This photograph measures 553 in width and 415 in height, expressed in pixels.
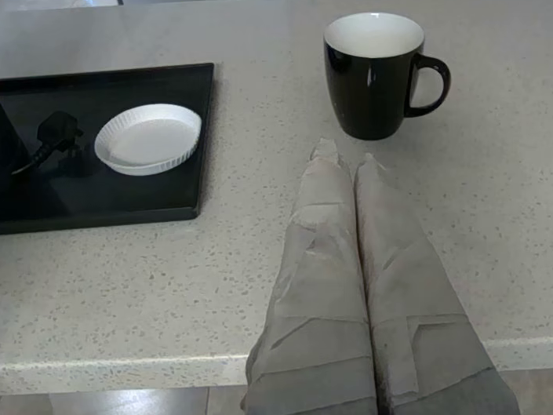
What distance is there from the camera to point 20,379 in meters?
0.35

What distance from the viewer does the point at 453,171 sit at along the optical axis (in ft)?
1.46

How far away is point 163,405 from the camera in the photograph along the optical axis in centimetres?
120.6

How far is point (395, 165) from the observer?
17.83 inches

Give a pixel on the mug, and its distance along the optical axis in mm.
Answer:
[380,74], 421 mm

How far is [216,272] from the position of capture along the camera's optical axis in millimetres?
383

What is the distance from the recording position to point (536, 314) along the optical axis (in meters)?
0.34

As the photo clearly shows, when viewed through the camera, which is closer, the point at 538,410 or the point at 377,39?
the point at 377,39

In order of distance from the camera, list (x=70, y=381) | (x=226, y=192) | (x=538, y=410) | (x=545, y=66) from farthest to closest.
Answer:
(x=538, y=410) → (x=545, y=66) → (x=226, y=192) → (x=70, y=381)

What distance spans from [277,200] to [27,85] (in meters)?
0.34

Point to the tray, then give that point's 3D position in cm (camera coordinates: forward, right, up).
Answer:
(118, 201), at (44.4, -13.4, 0.5)

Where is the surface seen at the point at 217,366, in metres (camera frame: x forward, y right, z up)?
(0.342, -0.039, -0.107)

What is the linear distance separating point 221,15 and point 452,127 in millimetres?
360

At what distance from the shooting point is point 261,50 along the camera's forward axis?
613 mm

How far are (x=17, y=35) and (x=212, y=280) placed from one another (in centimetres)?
48.9

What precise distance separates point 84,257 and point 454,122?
35.9cm

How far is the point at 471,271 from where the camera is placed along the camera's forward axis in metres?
0.37

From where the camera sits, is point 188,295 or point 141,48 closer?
point 188,295

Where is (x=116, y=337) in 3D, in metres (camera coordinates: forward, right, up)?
(0.354, -0.108, -0.089)
